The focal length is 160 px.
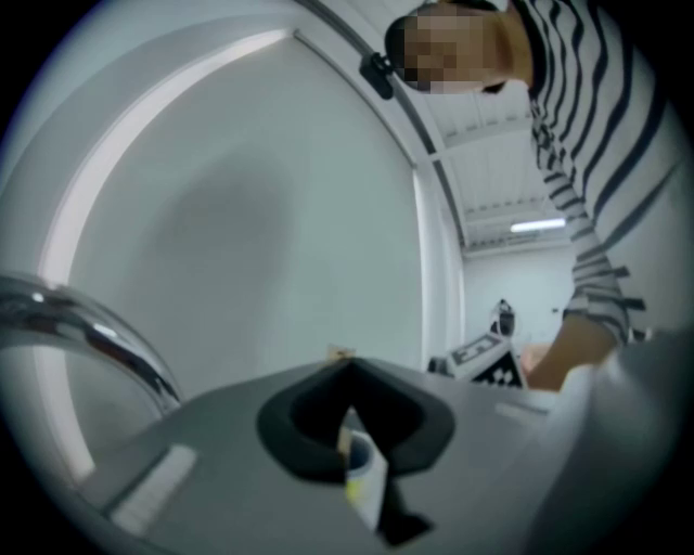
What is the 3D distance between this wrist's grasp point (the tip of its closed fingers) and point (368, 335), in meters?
0.49

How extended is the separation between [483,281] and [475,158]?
305.7cm

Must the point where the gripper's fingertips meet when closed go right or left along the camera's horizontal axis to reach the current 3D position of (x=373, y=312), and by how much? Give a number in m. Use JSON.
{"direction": "right", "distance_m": 0.084}

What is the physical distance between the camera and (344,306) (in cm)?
48.3

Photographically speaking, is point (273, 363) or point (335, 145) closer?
point (273, 363)

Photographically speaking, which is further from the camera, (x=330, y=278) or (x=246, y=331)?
(x=330, y=278)

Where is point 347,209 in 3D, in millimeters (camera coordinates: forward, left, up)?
(547, 6, 233)

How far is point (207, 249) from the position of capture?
0.23 metres

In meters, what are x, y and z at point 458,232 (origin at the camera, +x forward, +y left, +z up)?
(3.176, -2.417, 0.975)

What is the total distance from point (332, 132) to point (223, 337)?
75.6cm

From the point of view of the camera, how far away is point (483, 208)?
2322 millimetres

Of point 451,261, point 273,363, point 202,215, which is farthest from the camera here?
point 451,261

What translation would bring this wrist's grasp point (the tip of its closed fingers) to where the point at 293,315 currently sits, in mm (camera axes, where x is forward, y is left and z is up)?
(240, 133, -36)

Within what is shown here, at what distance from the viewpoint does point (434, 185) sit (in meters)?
1.36

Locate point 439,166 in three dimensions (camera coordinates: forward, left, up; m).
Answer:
(1.700, -1.155, 1.409)

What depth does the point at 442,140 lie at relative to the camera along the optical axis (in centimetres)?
132.0

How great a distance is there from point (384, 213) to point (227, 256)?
0.72m

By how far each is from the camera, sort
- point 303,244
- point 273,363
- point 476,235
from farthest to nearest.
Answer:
point 476,235 > point 303,244 > point 273,363

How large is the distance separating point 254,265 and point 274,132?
371 mm

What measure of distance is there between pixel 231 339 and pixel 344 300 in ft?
1.03

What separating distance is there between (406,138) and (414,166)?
12.80 inches

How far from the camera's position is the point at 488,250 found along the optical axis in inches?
129.03

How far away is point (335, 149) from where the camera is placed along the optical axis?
531 mm

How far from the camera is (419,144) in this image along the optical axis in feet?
4.04

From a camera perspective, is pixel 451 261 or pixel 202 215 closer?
pixel 202 215

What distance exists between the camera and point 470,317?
11.000 feet

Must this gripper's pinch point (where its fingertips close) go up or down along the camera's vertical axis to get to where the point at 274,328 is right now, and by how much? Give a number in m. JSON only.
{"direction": "down", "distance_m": 0.056}
